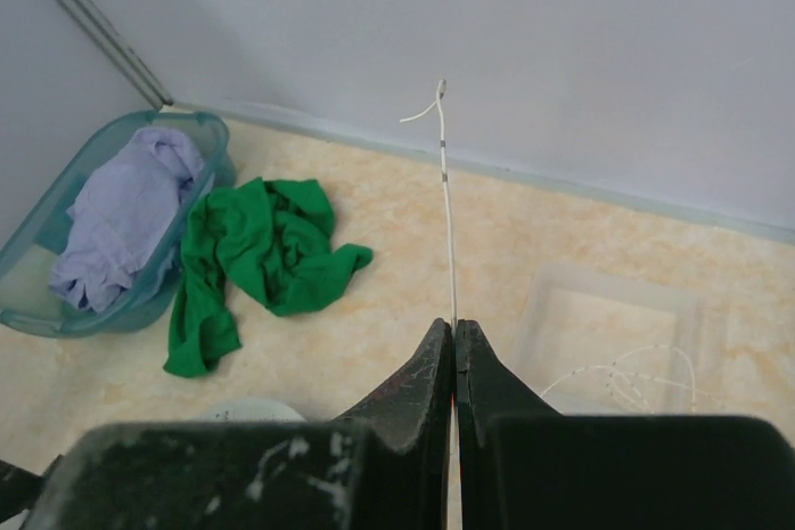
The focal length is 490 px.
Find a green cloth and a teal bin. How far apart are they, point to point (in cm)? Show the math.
Green cloth: pixel (261, 222), depth ≈ 65.5 cm
Teal bin: pixel (26, 308), depth ≈ 65.0 cm
Gap across the image ≈ 33.4 cm
Depth gap = 65.5 − 65.0 = 0.5 cm
Total distance = √(gap across the image² + depth gap²) = √(33.4² + 0.5²) = 33.4 cm
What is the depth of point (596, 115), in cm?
59.2
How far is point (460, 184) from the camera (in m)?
0.713
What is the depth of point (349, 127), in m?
0.801
